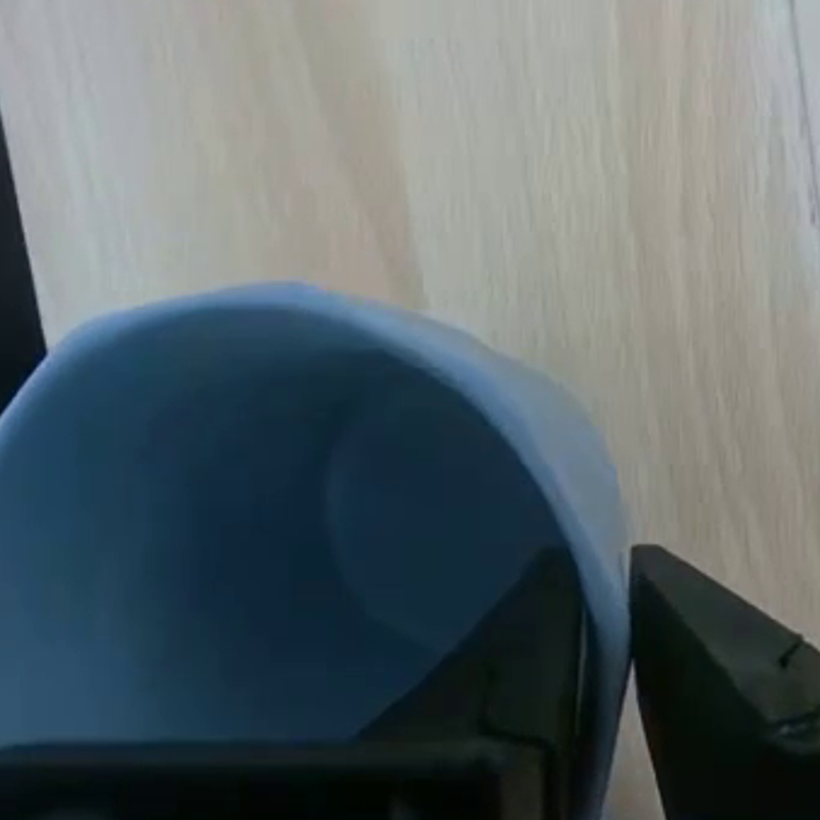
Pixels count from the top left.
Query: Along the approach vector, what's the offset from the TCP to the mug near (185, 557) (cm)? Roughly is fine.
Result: 2 centimetres.
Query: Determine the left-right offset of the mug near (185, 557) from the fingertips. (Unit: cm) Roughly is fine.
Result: 7 centimetres left.
